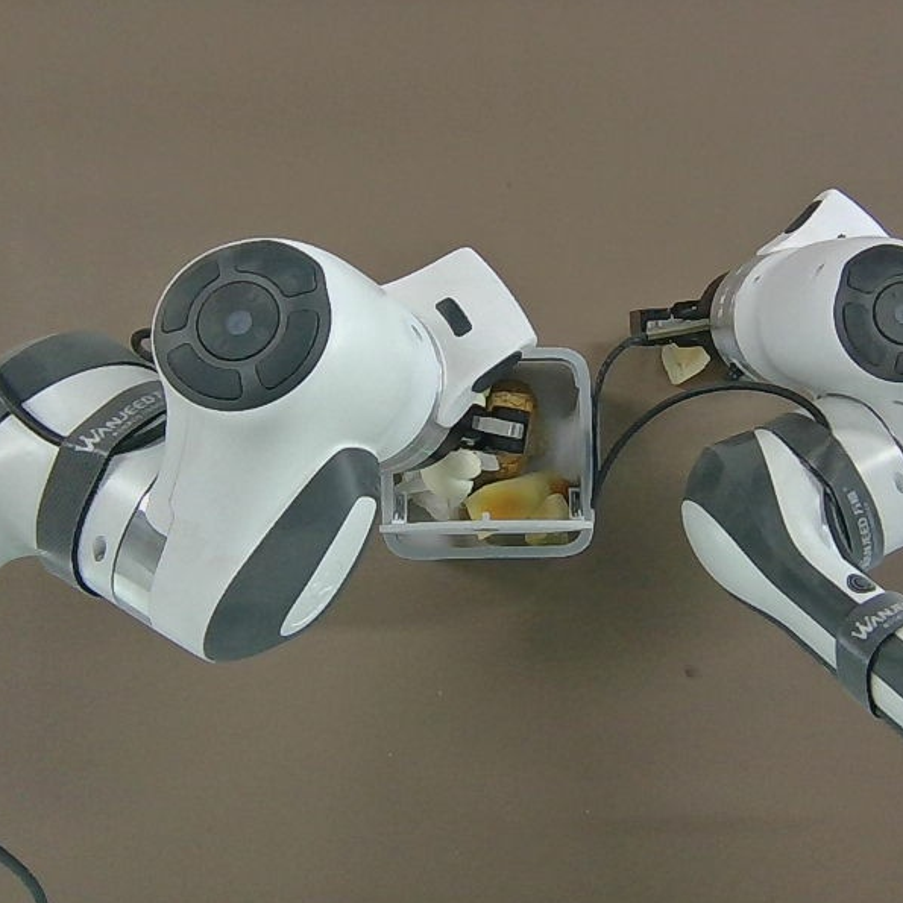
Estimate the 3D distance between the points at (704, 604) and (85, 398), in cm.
55.3
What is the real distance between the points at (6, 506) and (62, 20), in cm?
61.2
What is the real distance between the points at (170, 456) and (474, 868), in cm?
54.8
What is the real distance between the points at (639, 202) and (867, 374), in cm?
39.4
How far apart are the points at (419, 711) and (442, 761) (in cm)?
4.3
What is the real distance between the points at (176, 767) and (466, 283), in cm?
51.6
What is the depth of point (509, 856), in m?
0.817
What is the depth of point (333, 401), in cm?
40.3
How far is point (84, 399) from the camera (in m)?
0.438
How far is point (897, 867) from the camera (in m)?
0.816
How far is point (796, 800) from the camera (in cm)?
81.7
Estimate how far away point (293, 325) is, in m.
0.386
